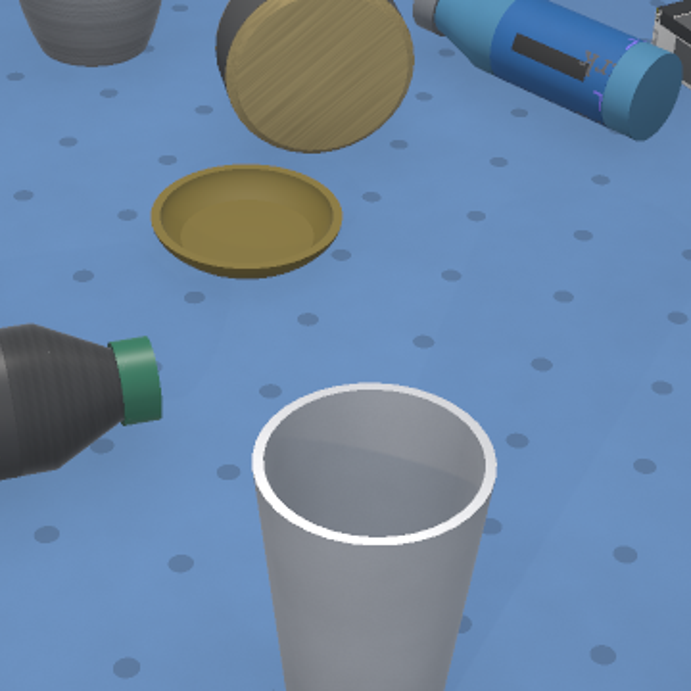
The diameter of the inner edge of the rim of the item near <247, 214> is 7.2 centimeters.
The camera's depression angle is 38 degrees.
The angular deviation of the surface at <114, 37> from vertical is 15 degrees.
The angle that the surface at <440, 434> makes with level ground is 84 degrees.
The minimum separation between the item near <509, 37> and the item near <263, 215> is 13.3 centimeters.
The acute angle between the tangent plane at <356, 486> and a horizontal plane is 84 degrees.
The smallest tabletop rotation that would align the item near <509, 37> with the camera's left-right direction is 43 degrees.
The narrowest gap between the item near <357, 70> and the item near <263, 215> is 2.2 centimeters.
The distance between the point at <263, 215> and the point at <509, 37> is 16.3 centimeters.
